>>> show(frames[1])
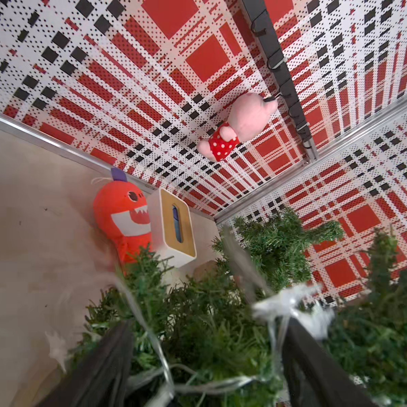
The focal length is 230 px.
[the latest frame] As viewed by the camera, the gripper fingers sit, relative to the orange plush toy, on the right.
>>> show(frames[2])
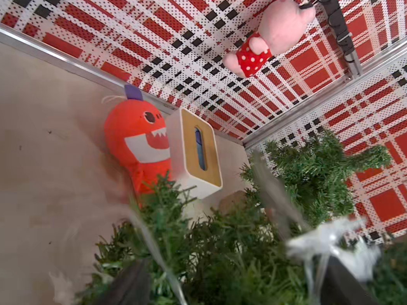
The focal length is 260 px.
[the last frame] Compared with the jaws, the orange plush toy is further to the left in the image.
